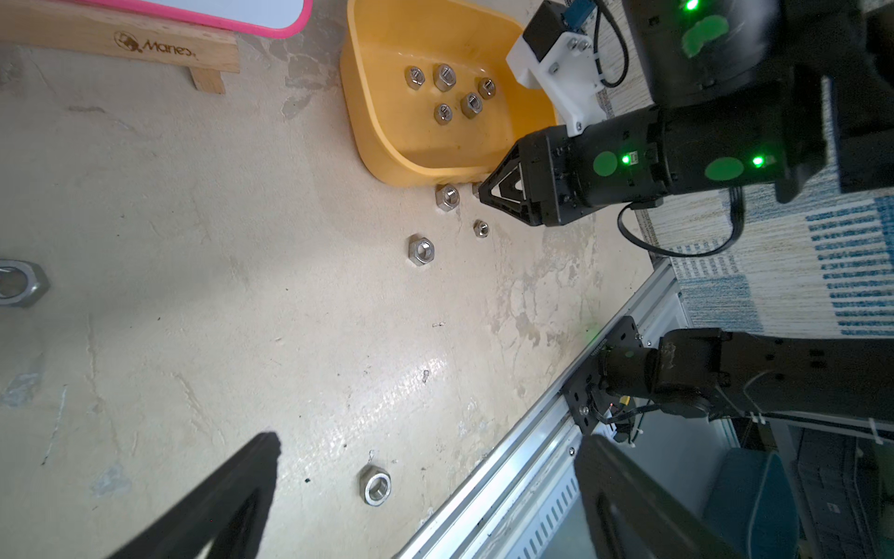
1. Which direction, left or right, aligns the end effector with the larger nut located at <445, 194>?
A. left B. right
B.
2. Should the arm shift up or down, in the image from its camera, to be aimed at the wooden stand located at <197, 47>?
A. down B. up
B.
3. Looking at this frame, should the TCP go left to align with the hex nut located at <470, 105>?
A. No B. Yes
A.
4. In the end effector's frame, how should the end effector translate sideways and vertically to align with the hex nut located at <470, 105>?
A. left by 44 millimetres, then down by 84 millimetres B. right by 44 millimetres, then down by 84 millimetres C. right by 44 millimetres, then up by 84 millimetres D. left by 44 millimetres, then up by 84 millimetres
C.
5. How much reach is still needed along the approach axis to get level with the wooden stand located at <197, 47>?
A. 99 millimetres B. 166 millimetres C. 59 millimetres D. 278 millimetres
B.
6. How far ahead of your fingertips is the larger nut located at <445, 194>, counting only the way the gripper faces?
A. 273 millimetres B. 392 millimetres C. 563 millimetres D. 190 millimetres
A.
